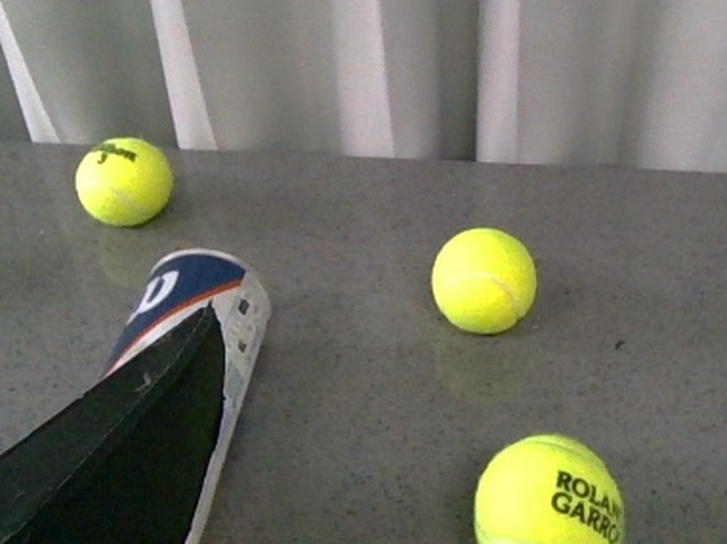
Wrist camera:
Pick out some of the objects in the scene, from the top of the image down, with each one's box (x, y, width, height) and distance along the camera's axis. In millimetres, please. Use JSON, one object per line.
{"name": "yellow tennis ball", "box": [74, 137, 100, 90], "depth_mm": 528}
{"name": "yellow tennis ball", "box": [431, 227, 105, 107], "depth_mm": 427}

